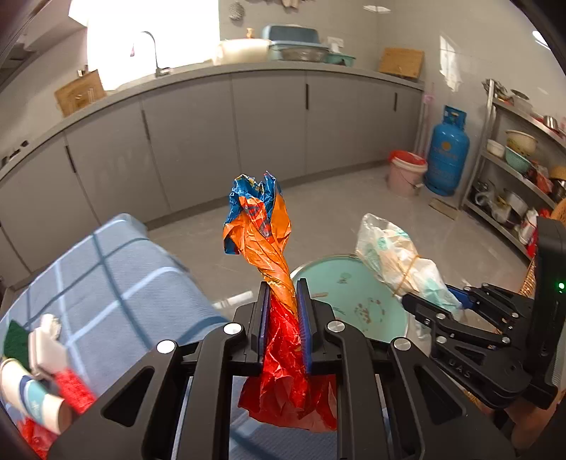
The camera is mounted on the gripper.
- For this image, is point x=409, y=263 less than 5 inches away from the camera? Return a boolean.
- false
- Guess how far point x=172, y=315 is from the lens. Measure in inches. A rough figure will do. Tell me briefly.
- 8 inches, roughly.
- What depth does the camera see point x=385, y=184 at? Measure in inches. A rough figure will do. Tell me briefly.
- Approximately 56 inches.
